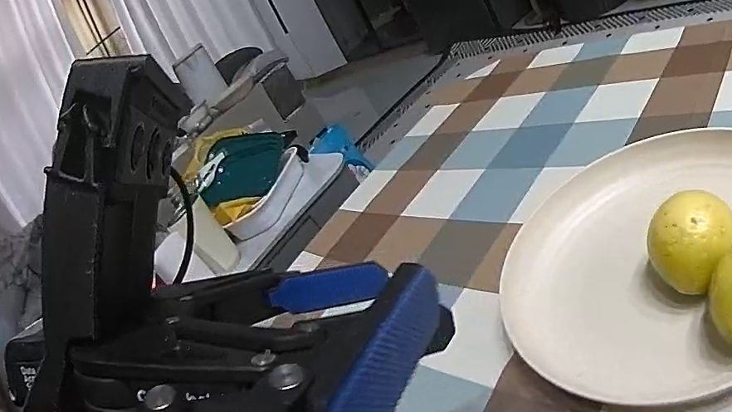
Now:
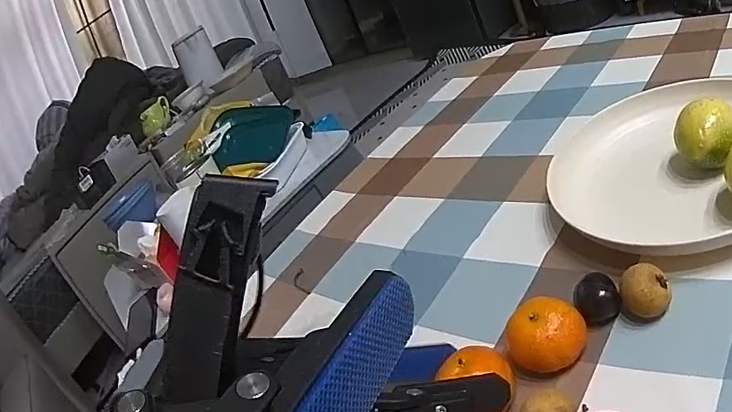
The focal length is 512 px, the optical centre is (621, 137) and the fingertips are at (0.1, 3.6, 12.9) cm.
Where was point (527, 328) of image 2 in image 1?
out of view
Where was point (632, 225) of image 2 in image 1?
[594, 365]
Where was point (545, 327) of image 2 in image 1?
out of view
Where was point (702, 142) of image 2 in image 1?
[681, 264]
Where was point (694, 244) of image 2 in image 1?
[666, 399]
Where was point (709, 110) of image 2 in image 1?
[692, 214]
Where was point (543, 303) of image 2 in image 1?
out of view
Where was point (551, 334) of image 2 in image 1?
out of view
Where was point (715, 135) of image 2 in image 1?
[698, 254]
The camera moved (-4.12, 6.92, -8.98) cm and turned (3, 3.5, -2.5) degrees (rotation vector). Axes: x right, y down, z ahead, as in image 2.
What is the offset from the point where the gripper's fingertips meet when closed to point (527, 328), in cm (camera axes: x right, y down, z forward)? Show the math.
Same point in image 1: out of view, so can't triangulate
Depth by eye ≈ 25.9 cm
Right of the camera ≈ -5.1 cm
Down from the camera ≈ 10.3 cm
Offset = (right, down, depth) − fingertips = (-5.1, 10.3, 25.9) − (0.1, 3.6, 12.9) = (-5.2, 6.7, 13.0) cm
Between the fingers? no
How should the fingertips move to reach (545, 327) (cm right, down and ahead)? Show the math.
Same point in image 1: out of view, so can't triangulate
Depth by eye ≈ 25.9 cm
Right of the camera ≈ -4.1 cm
Down from the camera ≈ 10.2 cm
Offset = (right, down, depth) − fingertips = (-4.1, 10.2, 25.9) − (0.1, 3.6, 12.9) = (-4.2, 6.6, 13.0) cm
Between the fingers? no
